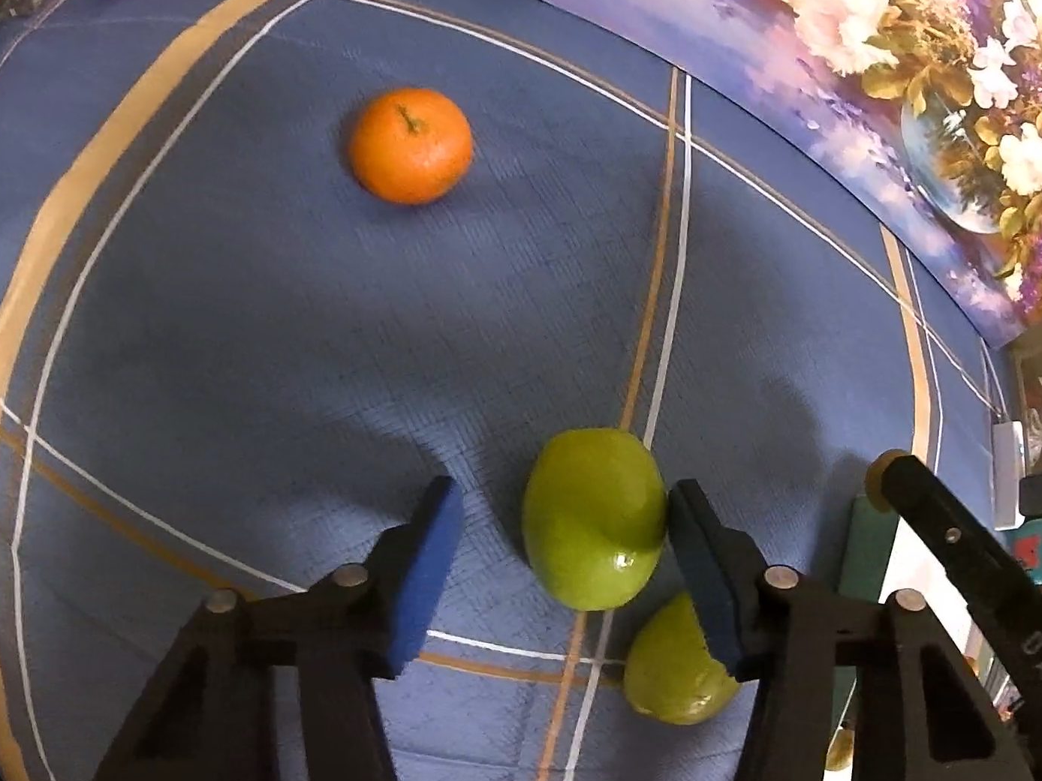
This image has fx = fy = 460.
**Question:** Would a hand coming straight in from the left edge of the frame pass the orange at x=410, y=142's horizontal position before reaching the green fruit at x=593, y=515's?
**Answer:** yes

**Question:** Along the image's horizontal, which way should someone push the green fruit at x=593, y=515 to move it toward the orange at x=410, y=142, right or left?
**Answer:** left

